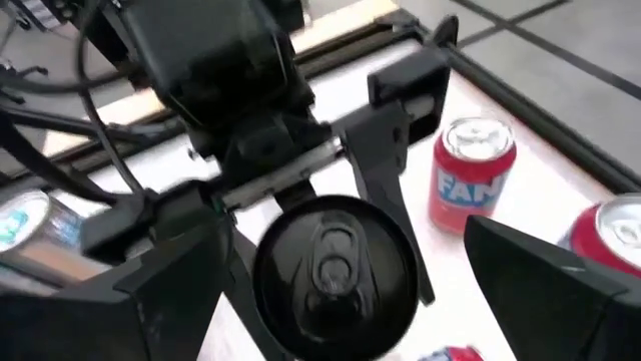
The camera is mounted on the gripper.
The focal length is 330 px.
Q1. If the red can located at (475, 146) started tipping sideways toward the silver can located at (41, 247), which side of the red can located at (475, 146), right or left as the camera sees it, would need a brace?
A1. left

Q2. Hooking the red can located at (475, 146) and towing it leftward across the picture would take it which way, toward the centre or away from the centre?
A2. toward the centre

Q3. If the camera image were accidentally flipped horizontally once, which side of the gripper would the silver can located at (41, 247) be on, left or right?
A3. right

Q4. Reading the image line by line, starting at the top like a page of text, which of the silver can located at (41, 247) or the red can located at (475, 146) comes earlier?
A4. the red can

